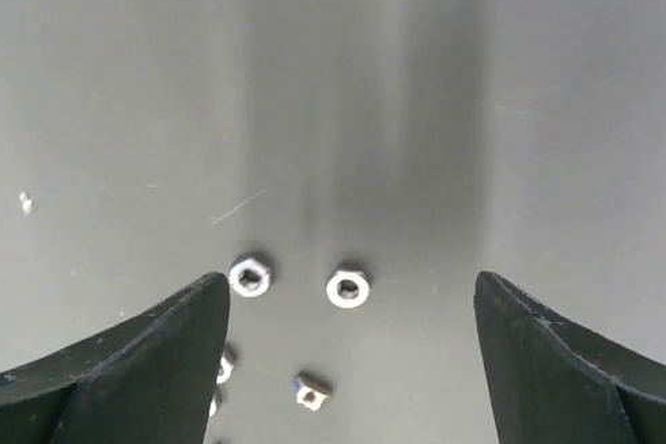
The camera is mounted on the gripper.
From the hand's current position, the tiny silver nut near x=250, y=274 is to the left.
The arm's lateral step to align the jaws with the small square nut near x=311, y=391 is 0.6 in to the left.
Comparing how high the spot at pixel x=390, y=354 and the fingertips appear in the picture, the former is lower.
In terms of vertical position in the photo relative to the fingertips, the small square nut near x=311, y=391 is further down.
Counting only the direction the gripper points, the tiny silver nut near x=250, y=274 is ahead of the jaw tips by 0.9 in.
